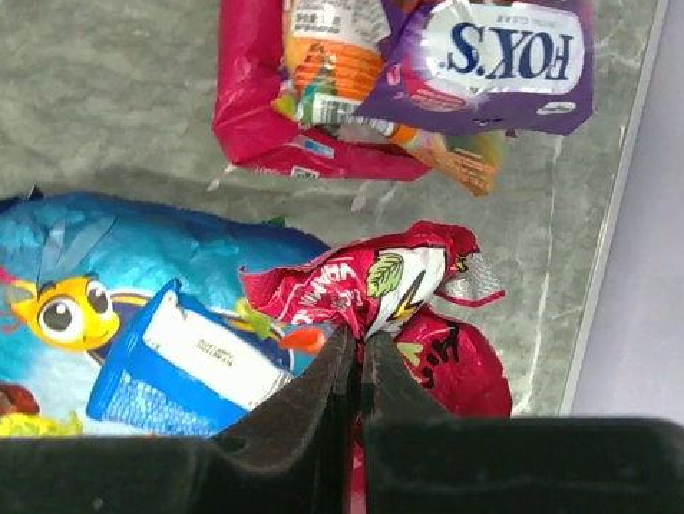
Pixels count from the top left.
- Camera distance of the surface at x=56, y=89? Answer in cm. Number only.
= 29.0
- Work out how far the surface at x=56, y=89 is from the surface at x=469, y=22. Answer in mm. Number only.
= 203
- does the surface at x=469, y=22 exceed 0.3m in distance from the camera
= no
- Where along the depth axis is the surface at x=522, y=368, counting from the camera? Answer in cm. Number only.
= 39.9
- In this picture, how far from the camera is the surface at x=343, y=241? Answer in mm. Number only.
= 345
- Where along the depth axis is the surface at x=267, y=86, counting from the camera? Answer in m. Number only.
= 0.286
